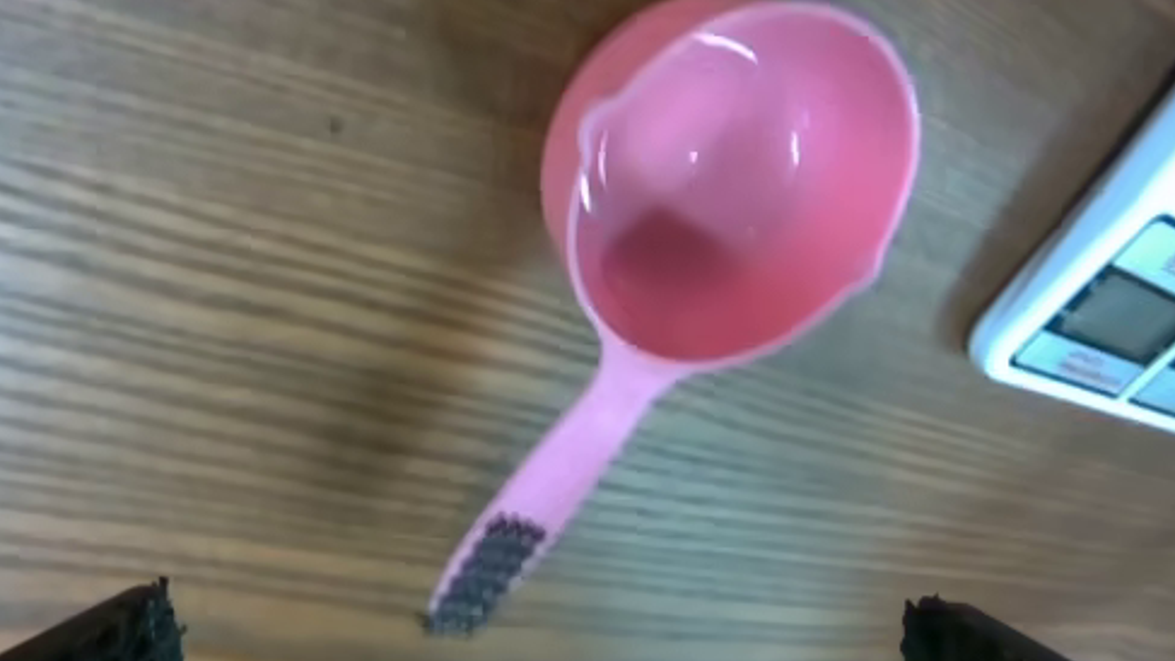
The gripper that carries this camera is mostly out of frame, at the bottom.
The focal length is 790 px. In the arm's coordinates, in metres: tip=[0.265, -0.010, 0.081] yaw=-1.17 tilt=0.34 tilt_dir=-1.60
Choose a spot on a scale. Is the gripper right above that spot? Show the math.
Scale: pixel (1156, 319)
Spot straight below the gripper: (424, 273)
Error right in the image ≈ 0.218 m
Error up in the image ≈ -0.040 m
Image right, in the arm's axes = (cos(yaw), sin(yaw)) = (cos(-1.17), sin(-1.17)) = (0.390, -0.921)
Image up, in the arm's axes = (-sin(yaw), cos(yaw)) = (0.921, 0.390)
Move = error right × image right + error up × image up = 0.218 × (0.390, -0.921) + (-0.040) × (0.921, 0.390) = (0.048, -0.216) m
Target = tip + move = (0.265, -0.010) + (0.048, -0.216) = (0.313, -0.226) m
Distance to move = √(0.048² + (-0.216)²) = 0.221 m
Lined up (within 0.02 m)? 0.221 ≥ 0.02, so no
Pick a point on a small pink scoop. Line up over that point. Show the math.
Small pink scoop: pixel (734, 148)
Spot straight below the gripper: (424, 273)
Error right in the image ≈ 0.070 m
Error up in the image ≈ 0.022 m
Image right, in the arm's axes = (cos(yaw), sin(yaw)) = (cos(-1.17), sin(-1.17)) = (0.390, -0.921)
Image up, in the arm's axes = (-sin(yaw), cos(yaw)) = (0.921, 0.390)
Move = error right × image right + error up × image up = 0.070 × (0.390, -0.921) + 0.022 × (0.921, 0.390) = (0.048, -0.056) m
Target = tip + move = (0.265, -0.010) + (0.048, -0.056) = (0.313, -0.066) m
Distance to move = √(0.048² + (-0.056)²) = 0.074 m
Lined up before moving (within 0.02 m)? 0.074 ≥ 0.02, so no
